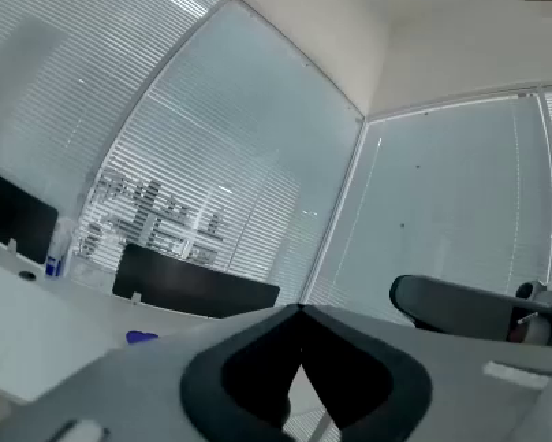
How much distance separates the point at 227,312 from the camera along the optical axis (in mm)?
991

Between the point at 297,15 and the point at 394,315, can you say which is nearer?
the point at 394,315

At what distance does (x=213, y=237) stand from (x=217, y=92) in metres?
0.675

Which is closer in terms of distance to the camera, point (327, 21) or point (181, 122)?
point (181, 122)

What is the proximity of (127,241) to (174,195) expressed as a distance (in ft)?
0.891

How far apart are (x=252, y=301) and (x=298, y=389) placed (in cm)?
51.1

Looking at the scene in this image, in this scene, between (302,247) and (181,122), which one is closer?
(181,122)

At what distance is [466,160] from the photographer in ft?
2.407

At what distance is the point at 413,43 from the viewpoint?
1.178 m

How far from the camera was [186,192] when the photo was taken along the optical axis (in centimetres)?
86.6

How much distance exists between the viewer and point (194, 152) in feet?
2.803

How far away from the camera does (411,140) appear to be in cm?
102.1

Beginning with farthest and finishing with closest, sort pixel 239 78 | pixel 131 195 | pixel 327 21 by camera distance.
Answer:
pixel 327 21 → pixel 239 78 → pixel 131 195

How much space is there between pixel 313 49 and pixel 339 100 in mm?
376

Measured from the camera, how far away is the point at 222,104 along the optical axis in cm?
87.0

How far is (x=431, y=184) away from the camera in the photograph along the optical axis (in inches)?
33.95

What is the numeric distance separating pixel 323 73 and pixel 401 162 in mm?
757

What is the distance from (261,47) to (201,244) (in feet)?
3.481

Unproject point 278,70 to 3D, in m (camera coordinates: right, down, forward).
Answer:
(-0.006, -0.822, 0.969)

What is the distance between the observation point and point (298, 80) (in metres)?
1.042

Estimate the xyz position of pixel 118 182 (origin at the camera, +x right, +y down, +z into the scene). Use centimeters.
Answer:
(-63.0, -14.1, 72.1)

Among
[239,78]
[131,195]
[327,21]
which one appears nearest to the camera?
[131,195]

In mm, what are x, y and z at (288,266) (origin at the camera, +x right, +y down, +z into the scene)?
(74, 266, 1200)
